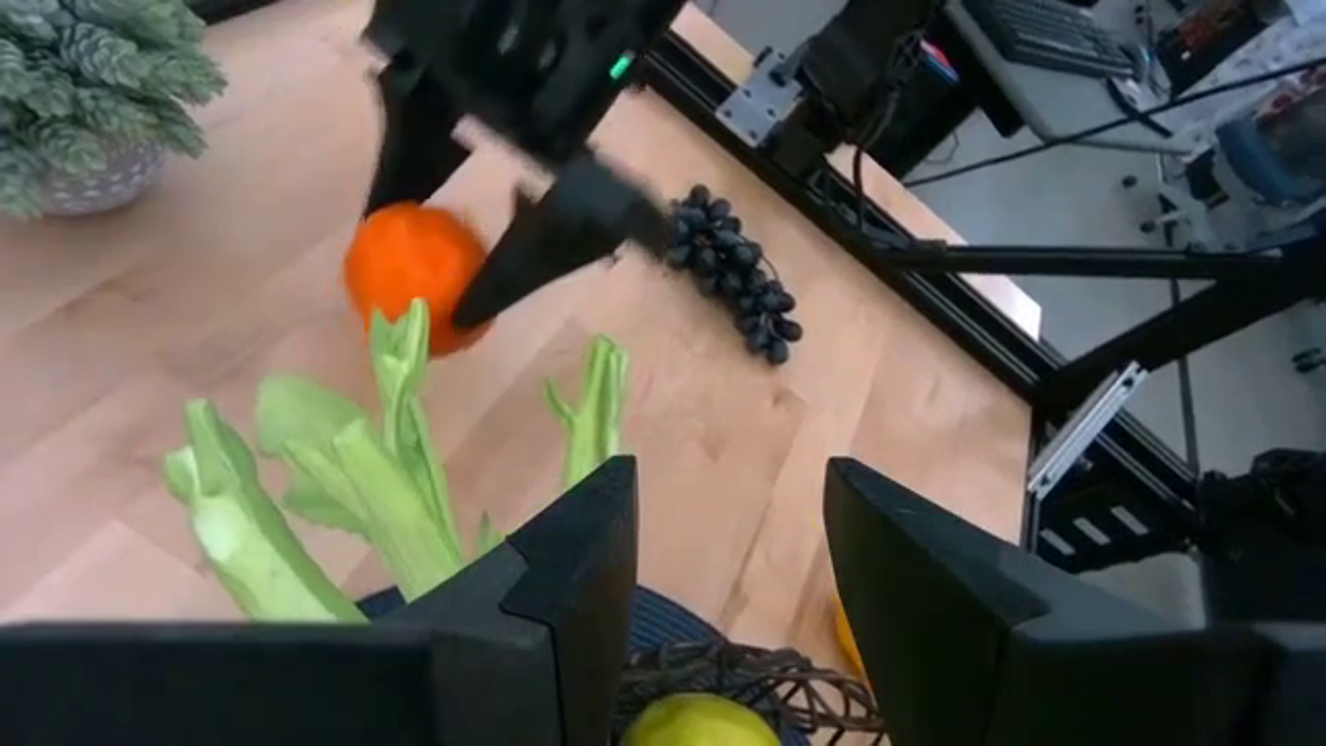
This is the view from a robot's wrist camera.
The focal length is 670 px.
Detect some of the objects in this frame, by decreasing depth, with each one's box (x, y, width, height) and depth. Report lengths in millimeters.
black keyboard: [961, 0, 172, 79], 1042 mm
green potted plant: [0, 0, 226, 218], 272 mm
green celery: [545, 336, 83, 153], 239 mm
green celery: [257, 375, 112, 164], 196 mm
green celery: [164, 400, 201, 222], 166 mm
green celery: [288, 421, 178, 178], 160 mm

